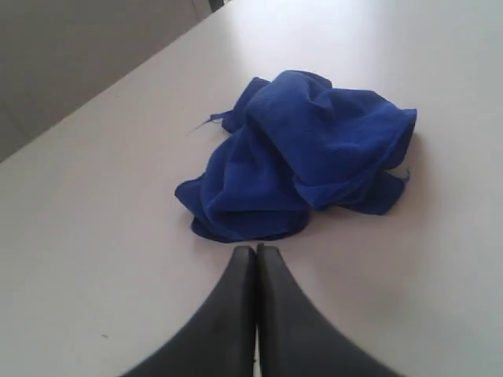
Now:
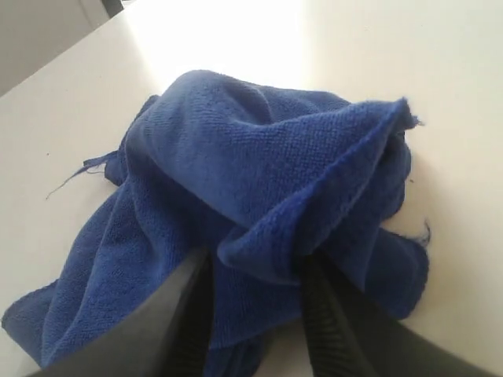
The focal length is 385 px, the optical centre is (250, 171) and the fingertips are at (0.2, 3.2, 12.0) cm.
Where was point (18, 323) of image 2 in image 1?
[184, 194]
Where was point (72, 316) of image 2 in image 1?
[216, 193]
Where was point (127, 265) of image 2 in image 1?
[245, 172]
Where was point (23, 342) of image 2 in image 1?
[188, 203]
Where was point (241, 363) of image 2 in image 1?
[298, 220]
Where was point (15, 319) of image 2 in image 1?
[182, 192]
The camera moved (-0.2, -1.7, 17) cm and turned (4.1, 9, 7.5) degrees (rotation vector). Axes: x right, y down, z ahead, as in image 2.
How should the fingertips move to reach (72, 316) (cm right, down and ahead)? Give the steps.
Same point in image 1: (216, 193)
Lens distortion: small
Without the rotation = (216, 193) rotated by (-4.1, -9, -7.5) degrees = (159, 230)
Disparity in x = 159 − 72 = 87 px
Pixels from centre = 159 − 250 = -91 px
Depth = (focal length × move right − pixels from centre × move ahead) / disparity = (385 × (-0.2) − (-91) × 17) / 87 = (-77 − (-1547)) / 87 = 1470 / 87 = 16.9 cm
Right of the camera = (x − centre x) × depth / focal length = (72 − 250) × 16.9 / 385 = -7.8 cm
Down from the camera = (y − centre y) × depth / focal length = (316 − 171) × 16.9 / 385 = 6.4 cm
From the fingertips = (right, down, depth) − fingertips = (-7.8, 6.4, 16.9) − (0.2, 3.2, 12.0) = (-8.0, 3.2, 4.9) cm
Between the fingers? no
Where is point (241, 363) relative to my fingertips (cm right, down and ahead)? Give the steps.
Same point in image 1: (298, 220)
Lens distortion: small
Without the rotation = (298, 220) rotated by (-4.1, -9, -7.5) degrees = (245, 245)
Disparity in y = 245 − 363 = -118 px
Pixels from centre = 245 − 171 = 74 px
Depth = (focal length × move down − pixels from centre × move ahead) / disparity = (385 × (-1.7) − 74 × 17) / (-118) = (-654.5 − 1258) / (-118) = -1912.5 / (-118) = 16.2 cm
Right of the camera = (x − centre x) × depth / focal length = (241 − 250) × 16.2 / 385 = -0.4 cm
Down from the camera = (y − centre y) × depth / focal length = (363 − 171) × 16.2 / 385 = 8.1 cm
From the fingertips = (right, down, depth) − fingertips = (-0.4, 8.1, 16.2) − (0.2, 3.2, 12.0) = (-0.6, 4.9, 4.2) cm
Between the fingers? no
